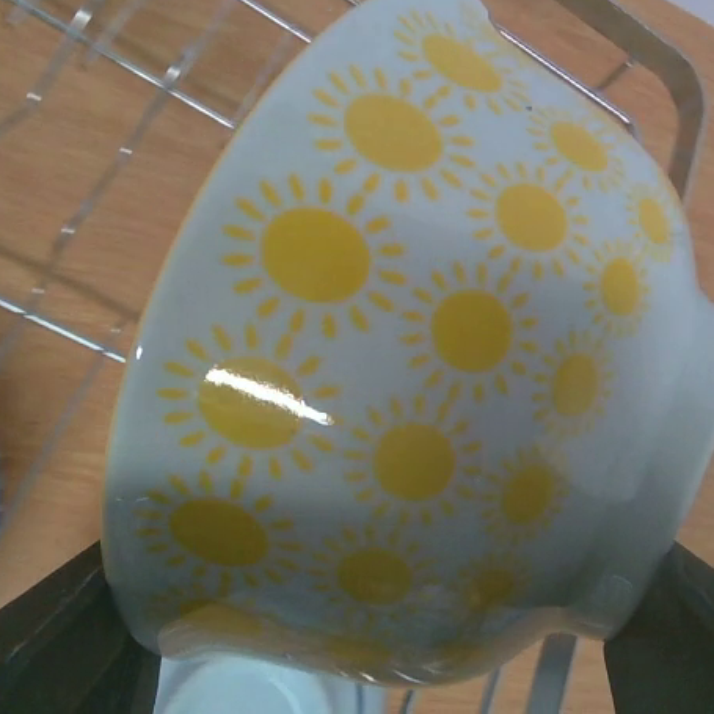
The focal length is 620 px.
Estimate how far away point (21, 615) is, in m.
0.062
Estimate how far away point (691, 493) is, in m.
0.076
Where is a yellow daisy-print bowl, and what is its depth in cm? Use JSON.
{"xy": [432, 367], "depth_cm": 6.4}
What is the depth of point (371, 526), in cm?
6.6
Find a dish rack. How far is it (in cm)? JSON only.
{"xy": [38, 294], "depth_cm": 24.6}
